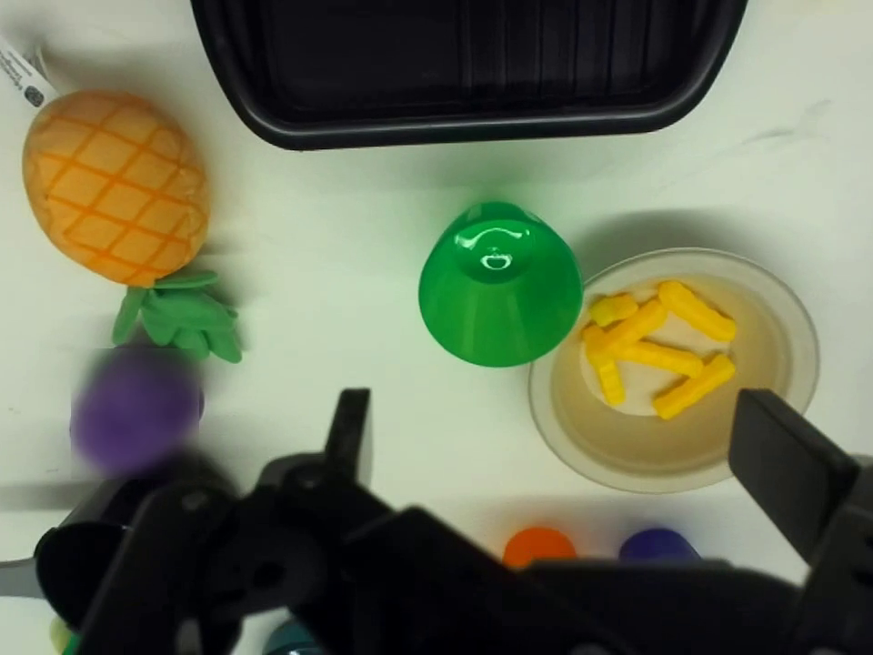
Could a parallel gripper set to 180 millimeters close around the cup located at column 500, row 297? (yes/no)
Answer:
Yes
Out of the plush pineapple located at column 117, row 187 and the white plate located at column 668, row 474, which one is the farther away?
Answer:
The white plate
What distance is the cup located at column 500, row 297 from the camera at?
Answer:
Approximately 33.4 centimeters
